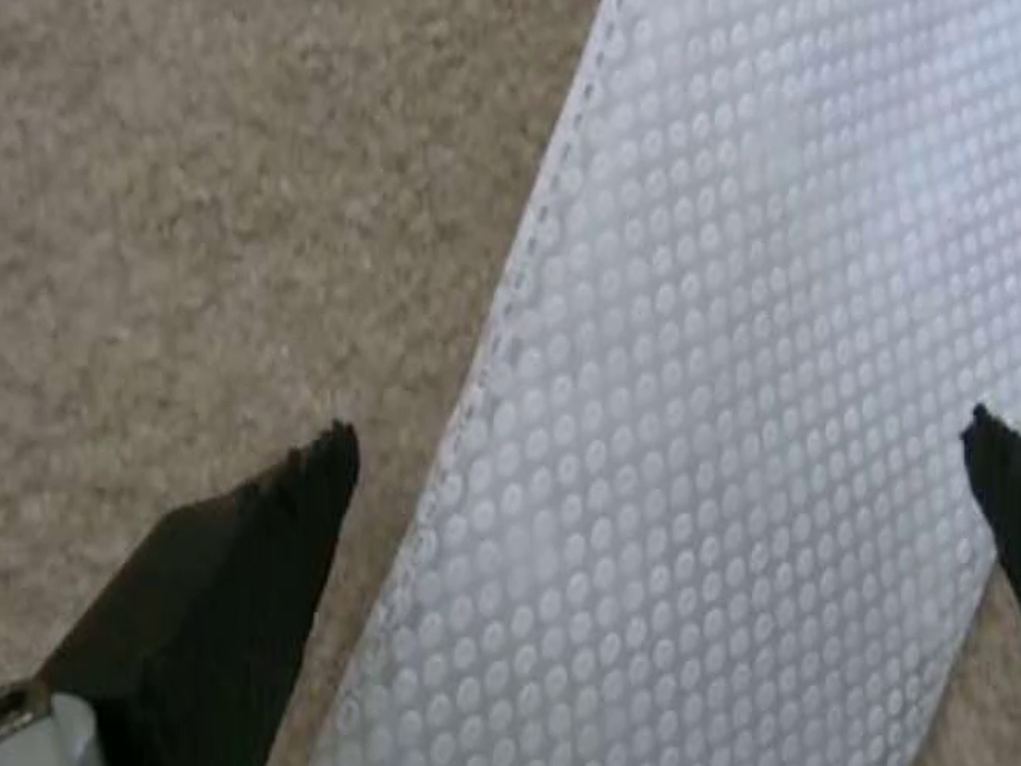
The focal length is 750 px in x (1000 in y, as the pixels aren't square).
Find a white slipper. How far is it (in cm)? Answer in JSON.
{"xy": [791, 408], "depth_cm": 13.9}
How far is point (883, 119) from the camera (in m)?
0.147
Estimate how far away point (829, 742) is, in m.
0.137
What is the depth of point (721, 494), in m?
0.135
